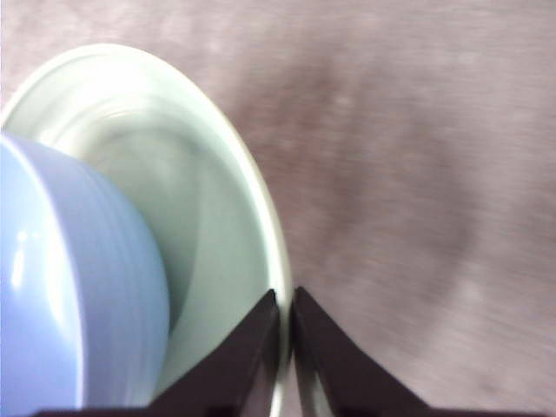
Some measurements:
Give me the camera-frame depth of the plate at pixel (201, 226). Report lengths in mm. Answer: The plate at pixel (201, 226) sits about 158 millimeters away.
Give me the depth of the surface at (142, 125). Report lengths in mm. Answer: The surface at (142, 125) sits about 173 millimeters away.
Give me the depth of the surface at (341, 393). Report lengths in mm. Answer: The surface at (341, 393) sits about 70 millimeters away.
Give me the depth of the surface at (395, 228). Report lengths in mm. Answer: The surface at (395, 228) sits about 207 millimeters away.
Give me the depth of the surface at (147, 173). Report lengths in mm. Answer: The surface at (147, 173) sits about 175 millimeters away.
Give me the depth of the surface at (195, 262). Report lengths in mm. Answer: The surface at (195, 262) sits about 158 millimeters away.
